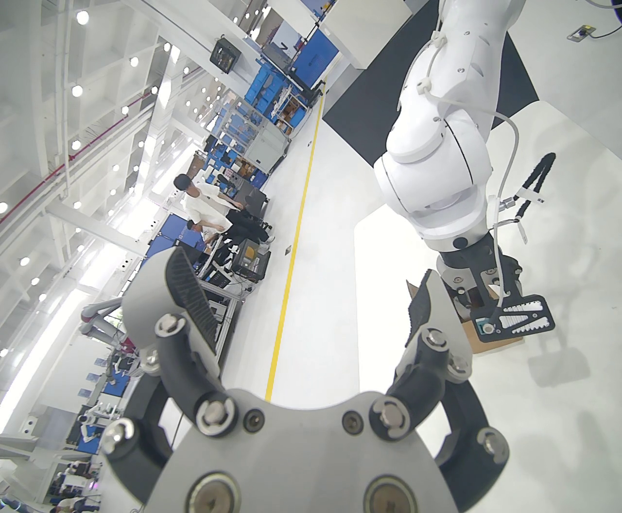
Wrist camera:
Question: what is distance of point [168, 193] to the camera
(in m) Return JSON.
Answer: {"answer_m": 7.25}

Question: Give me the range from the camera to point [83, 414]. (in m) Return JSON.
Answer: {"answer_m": 5.09}

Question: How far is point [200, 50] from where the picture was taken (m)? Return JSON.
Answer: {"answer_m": 5.54}

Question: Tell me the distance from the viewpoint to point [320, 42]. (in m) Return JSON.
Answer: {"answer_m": 5.80}

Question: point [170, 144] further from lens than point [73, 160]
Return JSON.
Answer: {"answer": true}

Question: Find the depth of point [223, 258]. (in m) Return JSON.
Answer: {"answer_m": 3.47}

